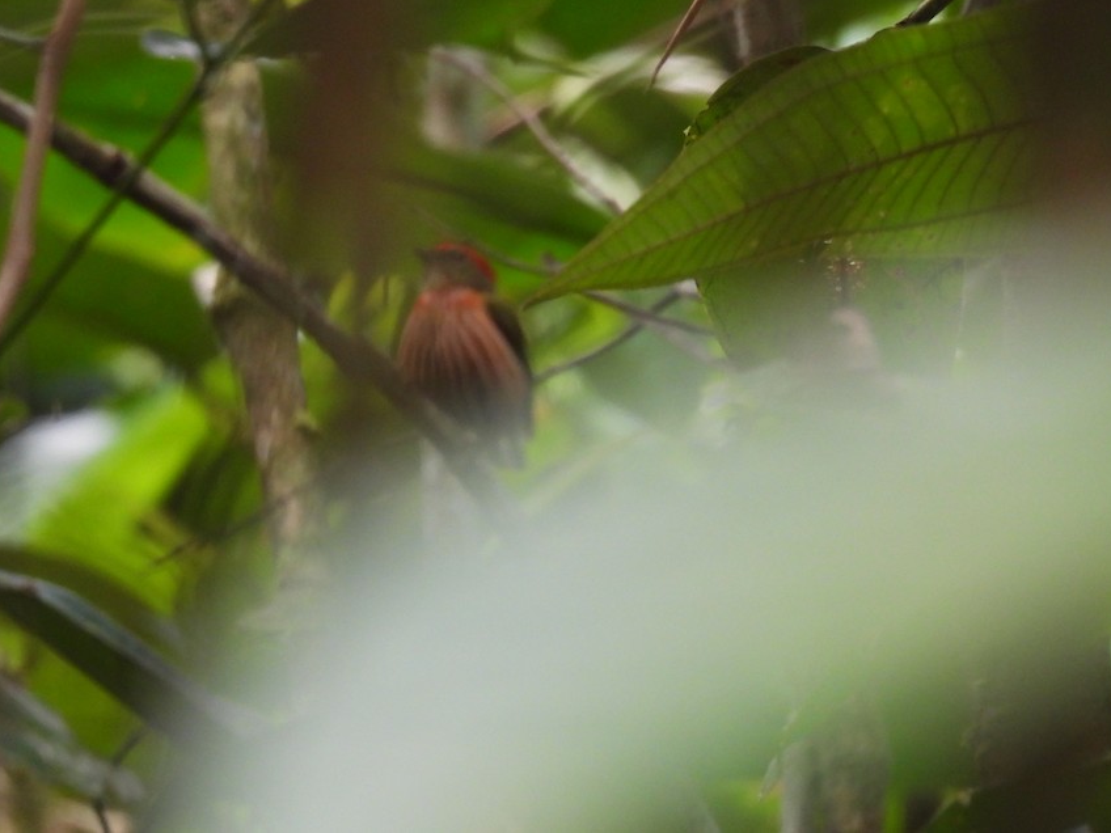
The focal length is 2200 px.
Q: Let me know the depth of the broad green leaf at pixel (841, 164).
A: Around 27.2 in
